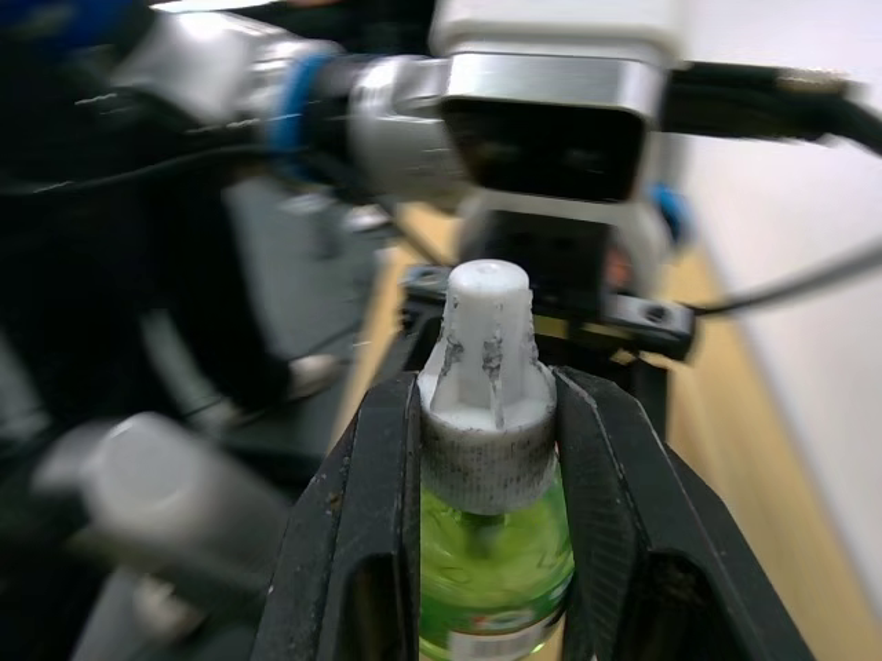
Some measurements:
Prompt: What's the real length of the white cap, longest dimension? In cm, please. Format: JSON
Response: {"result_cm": 4.5}

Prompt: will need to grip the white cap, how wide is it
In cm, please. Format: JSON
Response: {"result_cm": 2.3}

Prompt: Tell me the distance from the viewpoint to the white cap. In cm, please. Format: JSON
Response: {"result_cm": 8.8}

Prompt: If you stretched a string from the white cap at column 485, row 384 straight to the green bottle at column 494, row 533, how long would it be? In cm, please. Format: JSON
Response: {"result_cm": 3.3}

